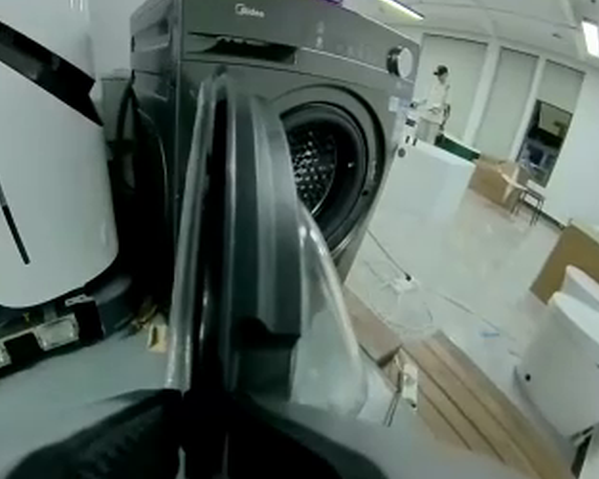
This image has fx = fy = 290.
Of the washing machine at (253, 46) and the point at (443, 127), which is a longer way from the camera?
The point at (443, 127) is further.
